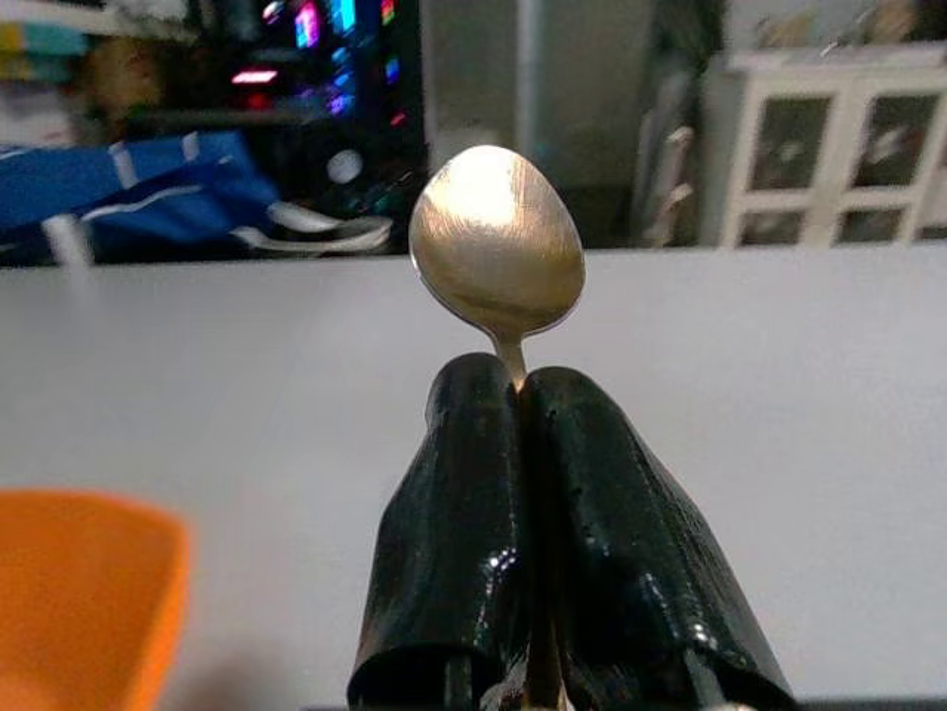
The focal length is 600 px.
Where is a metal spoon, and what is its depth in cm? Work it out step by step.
Location: (499, 262)
Opposite edges: (433, 178), (566, 316)
Size in the image = √((566 - 433)² + (316 - 178)²) = 192 px
Physical size ≈ 4.1 cm
Depth = focal length × physical size / size in the image = 600 × 4.1 / 192 = 12.8 cm
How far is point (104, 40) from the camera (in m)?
1.017
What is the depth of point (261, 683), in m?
0.214
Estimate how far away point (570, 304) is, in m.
0.127
